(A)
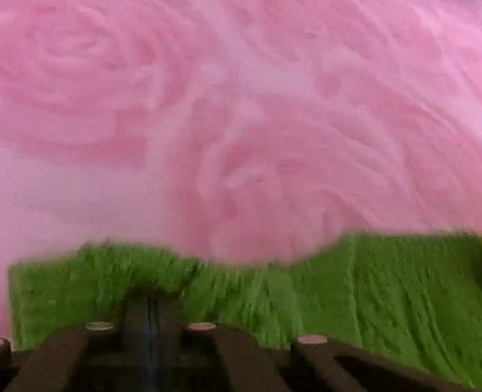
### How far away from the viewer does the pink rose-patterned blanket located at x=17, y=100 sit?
Somewhere near 178 millimeters.

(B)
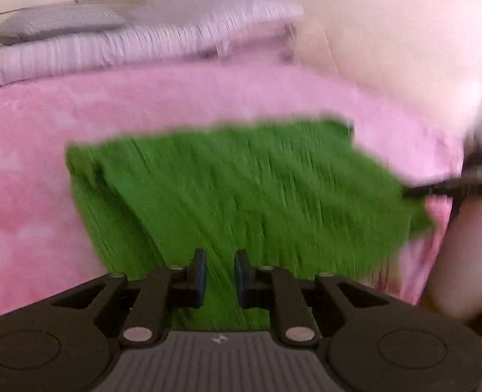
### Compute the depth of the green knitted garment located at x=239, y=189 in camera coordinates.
Roughly 242 millimeters.

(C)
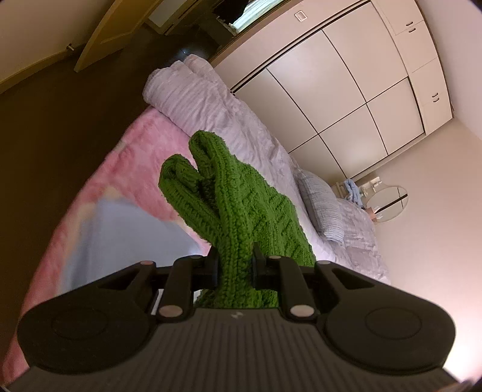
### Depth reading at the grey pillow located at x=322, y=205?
Its depth is about 1027 millimeters.

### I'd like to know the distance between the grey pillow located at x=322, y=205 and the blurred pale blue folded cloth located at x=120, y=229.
I get 946 millimeters.

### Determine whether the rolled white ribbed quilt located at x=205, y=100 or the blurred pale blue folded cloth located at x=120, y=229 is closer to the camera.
The blurred pale blue folded cloth is in front.

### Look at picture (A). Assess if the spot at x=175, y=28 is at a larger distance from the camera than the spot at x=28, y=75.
yes

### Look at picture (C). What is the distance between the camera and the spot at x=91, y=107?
I'd estimate 999 millimeters.

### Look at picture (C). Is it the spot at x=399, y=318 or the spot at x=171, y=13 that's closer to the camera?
The spot at x=399, y=318, I think.

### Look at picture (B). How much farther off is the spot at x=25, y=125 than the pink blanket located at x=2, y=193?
135 millimeters farther.

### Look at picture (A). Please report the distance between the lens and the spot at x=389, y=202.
Estimated at 230 millimeters.

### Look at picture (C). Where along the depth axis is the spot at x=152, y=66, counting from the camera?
Close to 1599 millimeters.

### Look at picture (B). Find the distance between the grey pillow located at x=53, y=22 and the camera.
It's roughly 539 millimeters from the lens.

